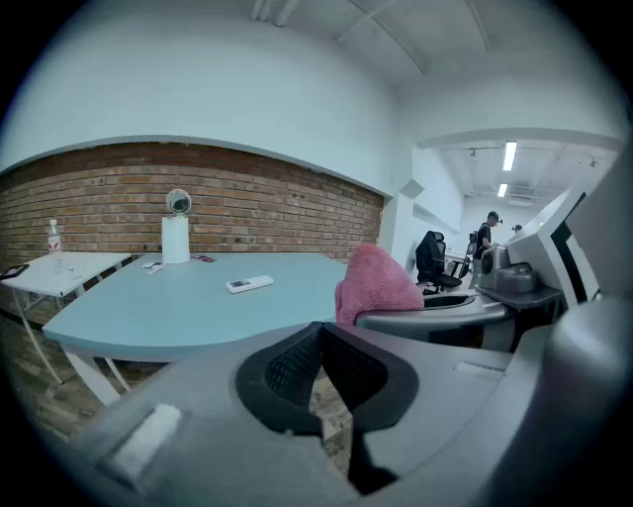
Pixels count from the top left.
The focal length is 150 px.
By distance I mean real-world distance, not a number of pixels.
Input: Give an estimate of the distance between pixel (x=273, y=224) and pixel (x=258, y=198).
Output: Approx. 8.0 inches
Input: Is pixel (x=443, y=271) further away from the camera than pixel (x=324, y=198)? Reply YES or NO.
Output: YES
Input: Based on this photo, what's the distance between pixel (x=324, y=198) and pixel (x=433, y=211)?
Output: Approx. 86.1 inches
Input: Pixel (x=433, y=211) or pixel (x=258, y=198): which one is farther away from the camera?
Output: Pixel (x=433, y=211)
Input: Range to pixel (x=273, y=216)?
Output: Approx. 39.6 inches
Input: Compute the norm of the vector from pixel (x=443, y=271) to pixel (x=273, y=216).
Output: Approx. 105.3 inches
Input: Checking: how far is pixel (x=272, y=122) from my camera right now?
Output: Approx. 29.8 inches
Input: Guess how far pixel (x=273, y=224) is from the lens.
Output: Approx. 39.9 inches
